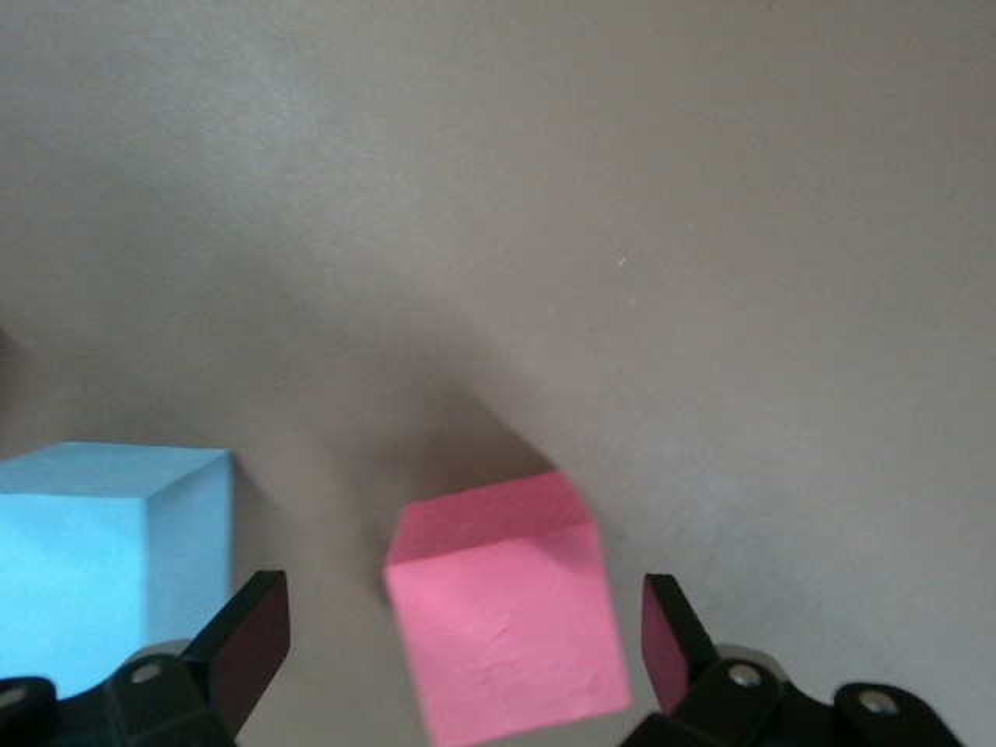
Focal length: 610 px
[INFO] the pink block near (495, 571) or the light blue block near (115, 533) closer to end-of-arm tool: pink block
